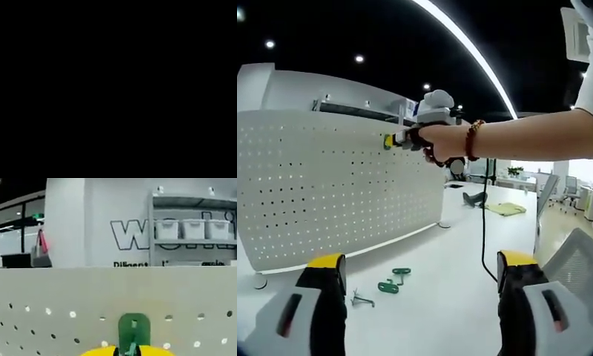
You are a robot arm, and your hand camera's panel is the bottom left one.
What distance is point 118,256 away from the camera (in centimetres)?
257.2

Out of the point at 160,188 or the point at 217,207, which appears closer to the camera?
the point at 160,188

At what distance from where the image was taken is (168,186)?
236.6 centimetres

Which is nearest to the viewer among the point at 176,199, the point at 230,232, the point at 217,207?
the point at 176,199

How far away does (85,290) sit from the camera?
0.426ft

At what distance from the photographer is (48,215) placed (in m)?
2.453

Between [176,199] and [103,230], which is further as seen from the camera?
[103,230]

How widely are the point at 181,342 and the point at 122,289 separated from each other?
0.216ft

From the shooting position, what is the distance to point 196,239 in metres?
1.806

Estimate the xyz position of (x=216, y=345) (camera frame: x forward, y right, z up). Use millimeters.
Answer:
(115, 83, -68)

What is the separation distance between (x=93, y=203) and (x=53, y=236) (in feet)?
2.673

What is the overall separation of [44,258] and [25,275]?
8.070 feet

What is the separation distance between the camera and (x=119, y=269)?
0.123 m

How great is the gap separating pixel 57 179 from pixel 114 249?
5.000 ft

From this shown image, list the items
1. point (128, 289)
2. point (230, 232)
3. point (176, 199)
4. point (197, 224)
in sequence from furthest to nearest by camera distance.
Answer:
point (230, 232) > point (176, 199) > point (197, 224) > point (128, 289)

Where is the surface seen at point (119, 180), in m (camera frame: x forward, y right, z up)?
(2.489, 0.000, 1.399)

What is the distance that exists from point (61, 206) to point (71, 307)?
261.0 centimetres

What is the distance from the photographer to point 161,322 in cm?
12.2

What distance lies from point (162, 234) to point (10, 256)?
3.180 metres

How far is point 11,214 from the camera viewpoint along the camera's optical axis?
3368 mm

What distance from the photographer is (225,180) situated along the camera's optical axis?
218.7 centimetres

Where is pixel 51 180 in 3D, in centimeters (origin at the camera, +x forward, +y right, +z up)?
(240.9, -114.2, 145.6)

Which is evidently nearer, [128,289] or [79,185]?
[128,289]
